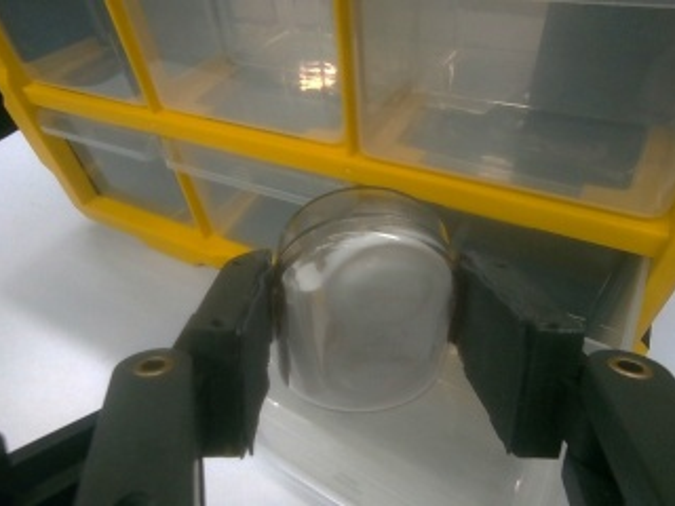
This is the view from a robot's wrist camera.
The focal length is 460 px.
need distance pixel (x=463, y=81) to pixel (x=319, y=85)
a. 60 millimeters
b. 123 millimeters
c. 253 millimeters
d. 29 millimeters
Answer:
a
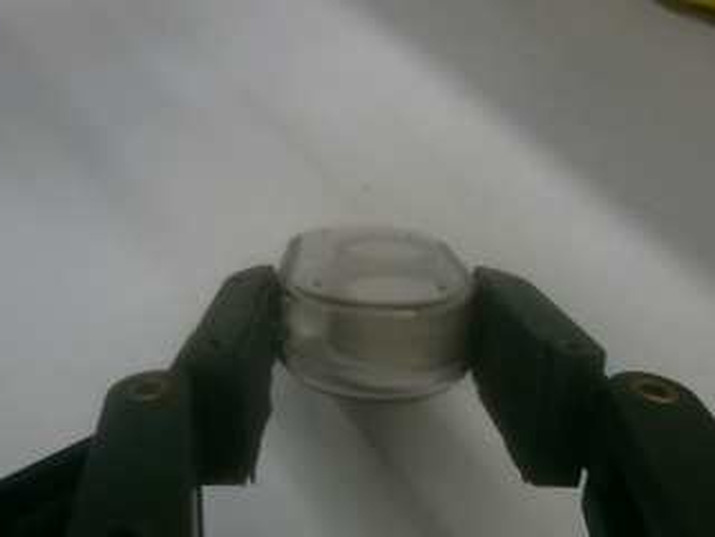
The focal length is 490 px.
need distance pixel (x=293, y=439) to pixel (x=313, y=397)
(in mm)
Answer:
12 millimeters.
